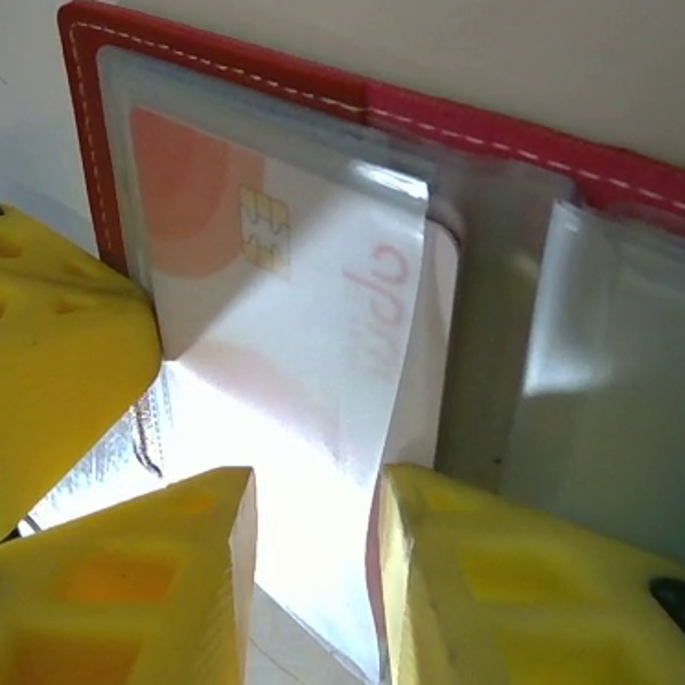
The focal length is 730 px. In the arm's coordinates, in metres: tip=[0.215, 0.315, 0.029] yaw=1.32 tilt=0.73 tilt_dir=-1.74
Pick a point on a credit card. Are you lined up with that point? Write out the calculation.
Credit card: pixel (275, 337)
Where the gripper would land if it went straight down: (360, 465)
Gap right in the image ~ -0.016 m
Gap up in the image ~ 0.014 m
Image right, in the arm's axes = (cos(yaw), sin(yaw)) = (cos(1.32), sin(1.32)) = (0.248, 0.969)
Image up, in the arm's axes = (-sin(yaw), cos(yaw)) = (-0.969, 0.248)
Move = gap right * image right + gap up * image up = -0.016 * (0.248, 0.969) + 0.014 * (-0.969, 0.248) = (-0.018, -0.012) m
Target = tip + move = (0.215, 0.315) + (-0.018, -0.012) = (0.197, 0.303) m
Length of the move = sqrt((-0.018)**2 + (-0.012)**2) = 0.022 m
Lined up (within 0.02 m)? 0.022 >= 0.02, so no
